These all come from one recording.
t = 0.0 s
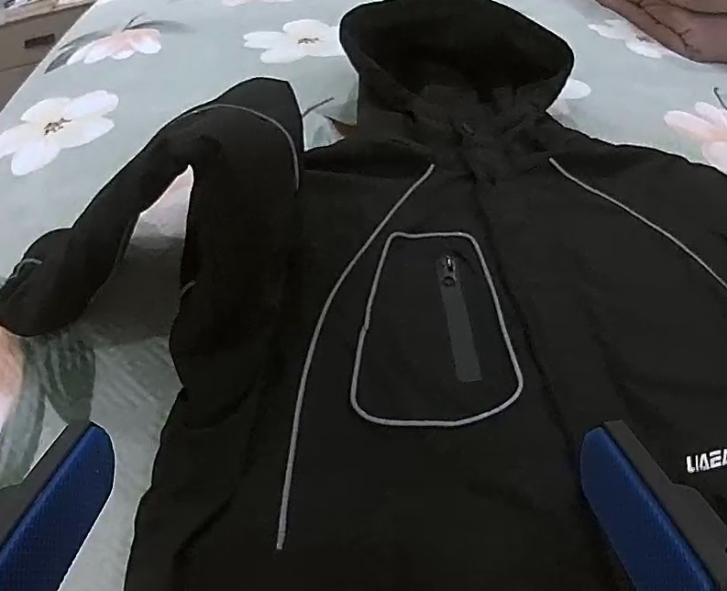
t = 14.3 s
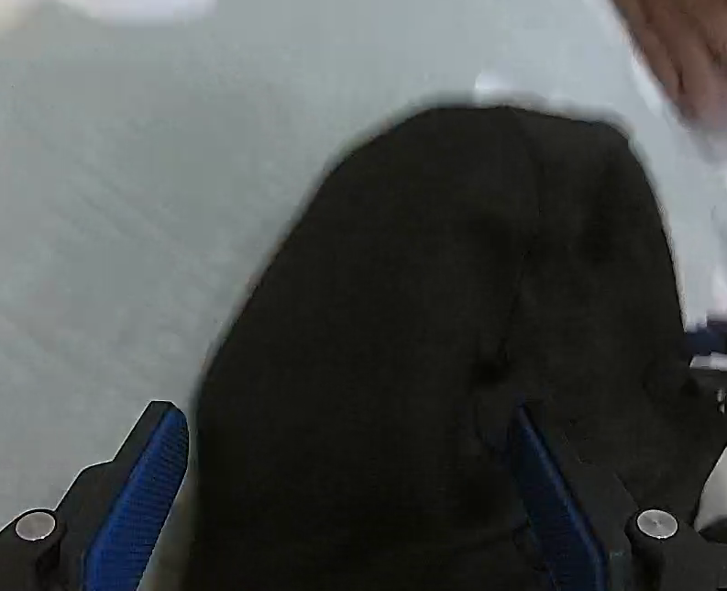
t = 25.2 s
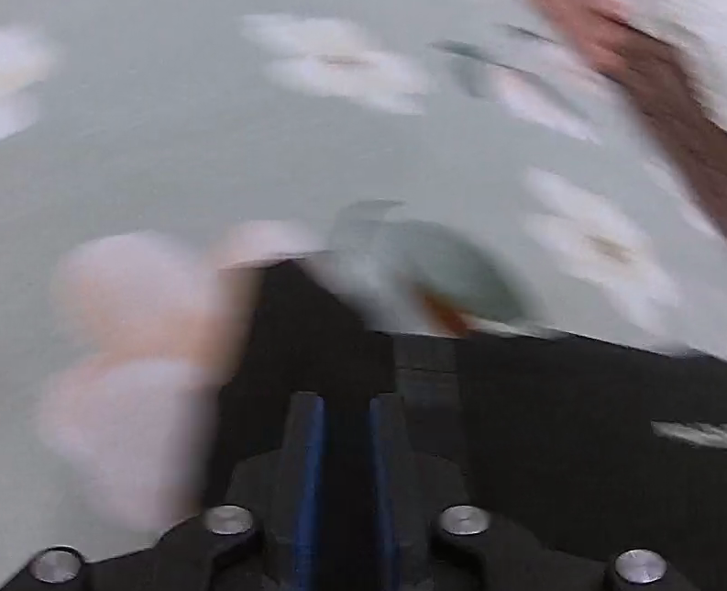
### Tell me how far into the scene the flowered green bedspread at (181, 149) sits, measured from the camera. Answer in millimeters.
359

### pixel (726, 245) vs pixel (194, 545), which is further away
pixel (726, 245)

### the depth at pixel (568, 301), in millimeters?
446

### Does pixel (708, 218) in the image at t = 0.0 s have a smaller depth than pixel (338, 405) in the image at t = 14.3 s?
no

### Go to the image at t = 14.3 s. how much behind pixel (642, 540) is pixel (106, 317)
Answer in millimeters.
73

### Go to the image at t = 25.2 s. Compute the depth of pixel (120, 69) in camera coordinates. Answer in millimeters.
385

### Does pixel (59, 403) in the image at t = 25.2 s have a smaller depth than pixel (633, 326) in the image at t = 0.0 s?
yes

